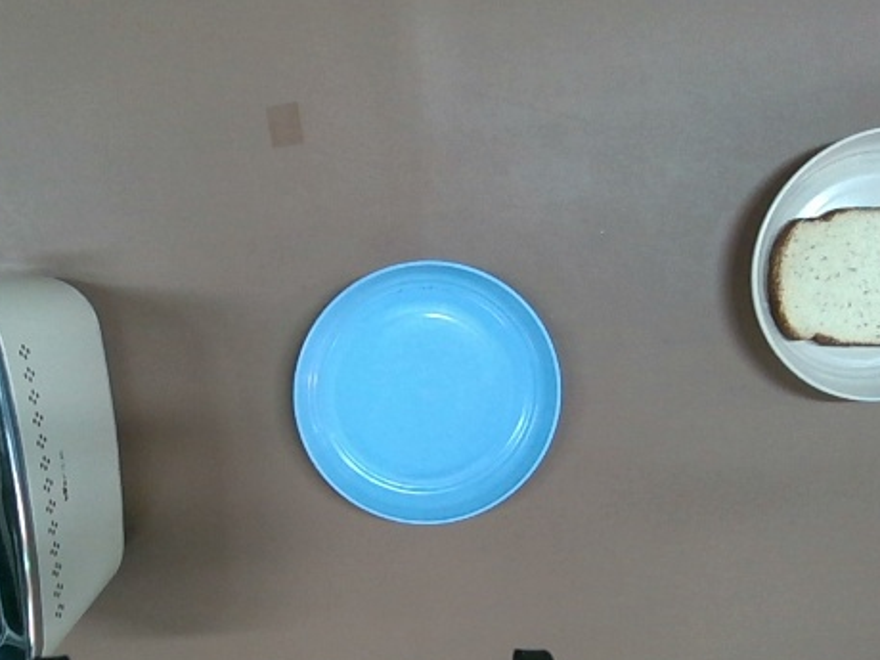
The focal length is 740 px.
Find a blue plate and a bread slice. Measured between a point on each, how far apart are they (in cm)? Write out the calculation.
Blue plate: pixel (425, 368), depth ~ 56.6 cm
Bread slice: pixel (859, 274), depth ~ 54.3 cm
Offset in the image plane ~ 32.6 cm
Depth offset = 56.6 - 54.3 = 2.3 cm
Total distance = sqrt(offset in the image plane**2 + depth offset**2) = sqrt(32.6**2 + 2.3**2) = 32.7 cm
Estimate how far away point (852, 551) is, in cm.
59.5
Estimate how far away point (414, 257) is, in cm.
56.2
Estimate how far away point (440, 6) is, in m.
0.535
